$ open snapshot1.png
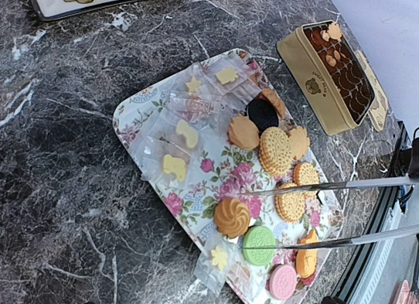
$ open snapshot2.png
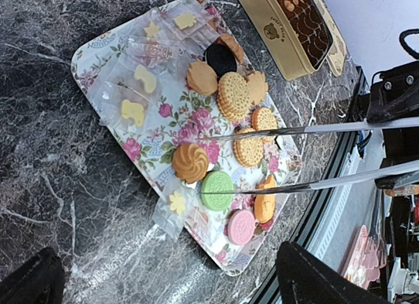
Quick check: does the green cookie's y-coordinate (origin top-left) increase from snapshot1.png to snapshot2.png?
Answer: No.
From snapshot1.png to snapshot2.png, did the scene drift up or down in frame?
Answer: Up.
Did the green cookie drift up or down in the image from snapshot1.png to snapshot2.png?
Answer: Up.
